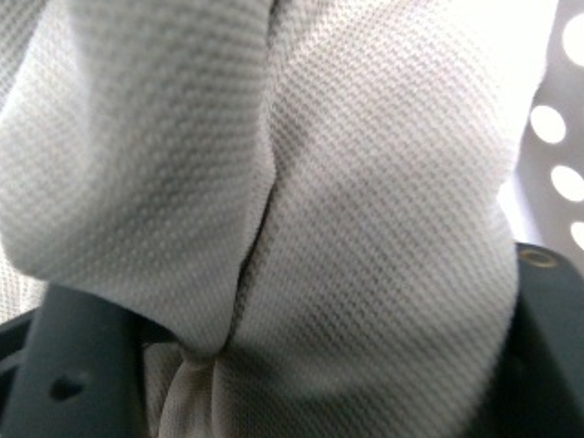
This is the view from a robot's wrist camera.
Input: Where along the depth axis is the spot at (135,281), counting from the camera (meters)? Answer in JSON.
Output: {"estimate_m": 0.062}
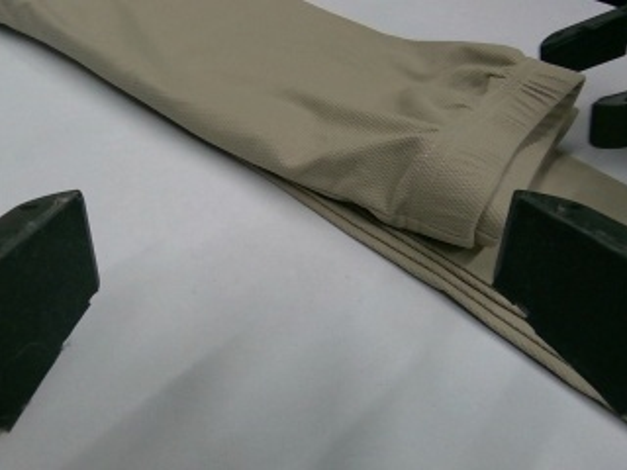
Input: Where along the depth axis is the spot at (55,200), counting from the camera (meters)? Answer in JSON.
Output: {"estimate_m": 0.075}
